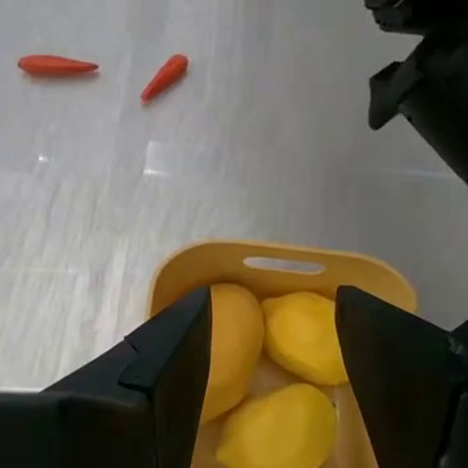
How far left or right should I steer the arm to line up with the yellow basket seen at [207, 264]? Roughly is fine. Tell me briefly. Answer: I'd say 3 cm to the left.
In 3D, how far are the fingertips from the orange stick seen at [173, 70]? Roughly is fine. Tell me briefly. Answer: About 29 cm straight-line.
How far forward until the jaws are level with the yellow basket? Roughly is fine. Tell me briefly. Answer: About 13 cm along the axis.
